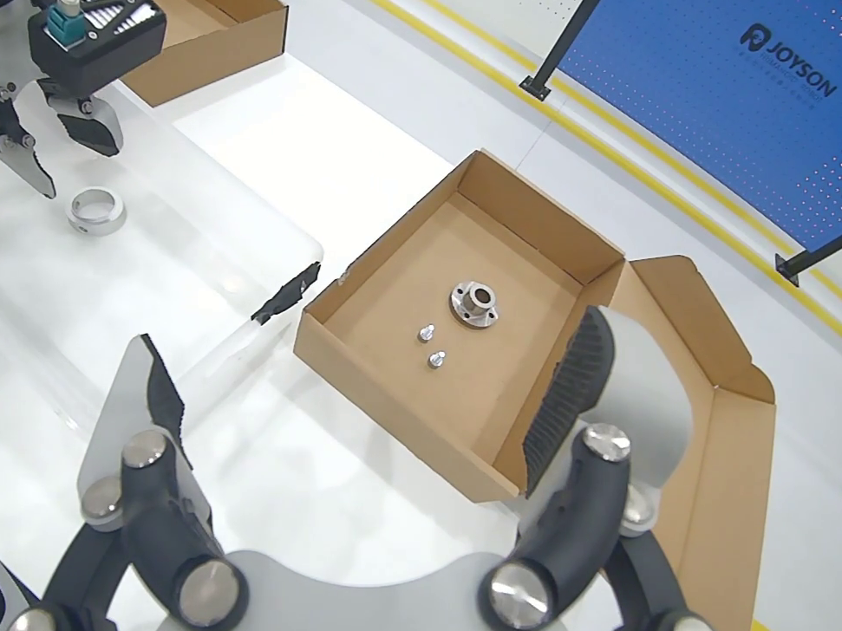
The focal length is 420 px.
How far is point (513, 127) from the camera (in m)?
1.69
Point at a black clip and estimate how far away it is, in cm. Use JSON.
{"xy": [283, 292], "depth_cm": 29.5}
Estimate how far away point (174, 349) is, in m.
0.35
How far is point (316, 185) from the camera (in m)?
0.48
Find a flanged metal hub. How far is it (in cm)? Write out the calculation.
Location: (476, 302)
Edge pixels: (450, 305), (496, 305)
Apparent size = 496 − 450 = 46 px
Physical size ≈ 4.8 cm
Distance from the camera = focal length × physical size / apparent size = 420 × 4.8 / 46 = 43.8 cm
